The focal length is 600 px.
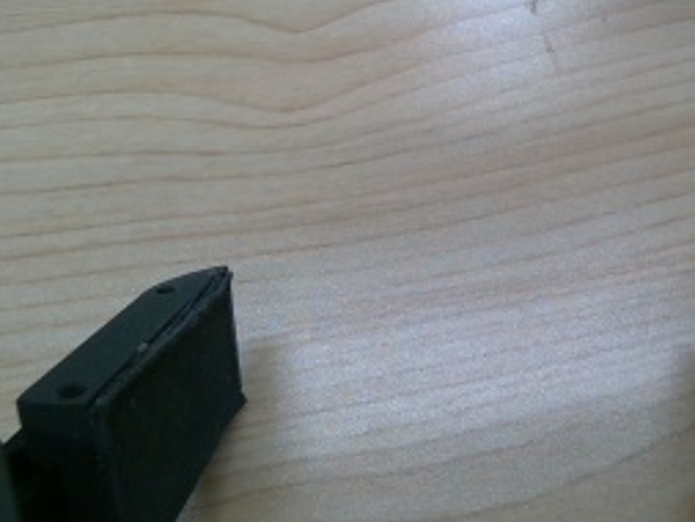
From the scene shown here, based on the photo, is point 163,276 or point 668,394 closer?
point 668,394

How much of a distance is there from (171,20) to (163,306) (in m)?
0.097

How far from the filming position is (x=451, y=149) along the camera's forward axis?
124 millimetres

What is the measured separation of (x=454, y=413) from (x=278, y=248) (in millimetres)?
46

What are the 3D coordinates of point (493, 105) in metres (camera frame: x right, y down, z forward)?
(0.032, -0.034, 0.129)

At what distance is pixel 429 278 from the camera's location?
0.365ft

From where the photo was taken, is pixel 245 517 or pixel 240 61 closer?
pixel 245 517

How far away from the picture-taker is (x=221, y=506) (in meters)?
0.097

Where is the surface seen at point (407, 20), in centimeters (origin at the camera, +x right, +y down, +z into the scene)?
(1.5, -5.8, 14.3)

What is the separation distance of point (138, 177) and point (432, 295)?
66mm

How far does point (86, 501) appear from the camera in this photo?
0.212 feet

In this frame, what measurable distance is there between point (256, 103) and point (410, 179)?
0.040 m

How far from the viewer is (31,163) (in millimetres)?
135

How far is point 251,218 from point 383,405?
4.6cm

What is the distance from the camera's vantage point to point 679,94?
124 millimetres

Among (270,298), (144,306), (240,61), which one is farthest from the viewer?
(240,61)

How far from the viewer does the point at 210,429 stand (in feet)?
0.276

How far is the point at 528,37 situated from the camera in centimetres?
13.7

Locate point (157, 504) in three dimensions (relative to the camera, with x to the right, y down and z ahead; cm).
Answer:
(-2.1, 2.8, 7.2)

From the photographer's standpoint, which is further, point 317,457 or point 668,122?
point 668,122

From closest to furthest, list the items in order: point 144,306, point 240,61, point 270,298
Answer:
1. point 144,306
2. point 270,298
3. point 240,61

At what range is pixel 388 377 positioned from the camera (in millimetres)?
104
